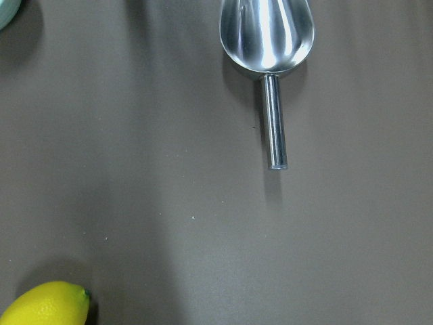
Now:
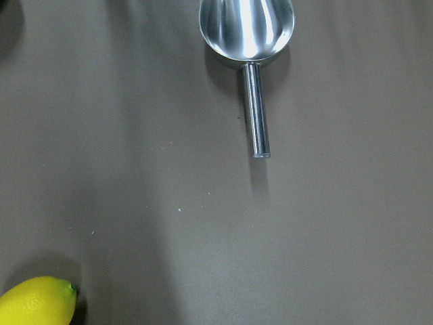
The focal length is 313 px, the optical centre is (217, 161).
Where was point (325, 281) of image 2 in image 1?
[336, 292]
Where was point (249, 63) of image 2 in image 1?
[269, 75]
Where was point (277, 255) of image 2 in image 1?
[288, 265]
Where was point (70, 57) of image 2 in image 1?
[87, 62]
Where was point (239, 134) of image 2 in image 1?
[254, 143]
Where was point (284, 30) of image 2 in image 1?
[303, 42]
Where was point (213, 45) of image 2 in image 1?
[233, 56]
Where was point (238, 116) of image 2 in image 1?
[253, 126]
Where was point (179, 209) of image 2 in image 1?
[192, 217]
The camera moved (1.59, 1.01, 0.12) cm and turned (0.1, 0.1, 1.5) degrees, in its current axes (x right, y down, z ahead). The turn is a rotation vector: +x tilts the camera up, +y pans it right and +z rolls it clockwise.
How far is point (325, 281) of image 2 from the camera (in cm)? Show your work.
Same point in image 1: (336, 292)
Lens distortion: small
Corrected for the turn = (336, 292) rotated by (-0.1, -0.1, -1.5) degrees = (339, 289)
Parallax in x = 339 - 325 = 14 px
Pixels from centre = 339 - 217 = 122 px
Depth = (focal length · move right - pixels from centre · move ahead) / parallax = (313 · 1.59 - 122 · 0.12) / 14 = (497.67 - 14.64) / 14 = 483.03 / 14 = 34.5 cm
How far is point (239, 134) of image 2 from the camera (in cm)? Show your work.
Same point in image 1: (254, 143)
Lens distortion: small
Corrected for the turn = (254, 143) rotated by (-0.1, -0.1, -1.5) degrees = (253, 143)
Parallax in x = 253 - 239 = 14 px
Pixels from centre = 253 - 217 = 36 px
Depth = (focal length · move right - pixels from centre · move ahead) / parallax = (313 · 1.59 - 36 · 0.12) / 14 = (497.67 - 4.32) / 14 = 493.35 / 14 = 35.2 cm
